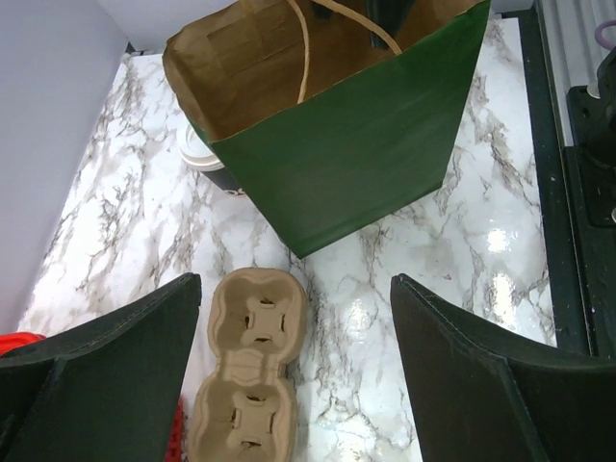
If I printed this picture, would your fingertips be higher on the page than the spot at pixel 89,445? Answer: Yes
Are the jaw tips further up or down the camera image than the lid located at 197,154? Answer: Down
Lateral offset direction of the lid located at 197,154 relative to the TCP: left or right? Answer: Left
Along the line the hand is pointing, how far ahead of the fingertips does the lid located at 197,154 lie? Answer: Roughly 27.9 centimeters
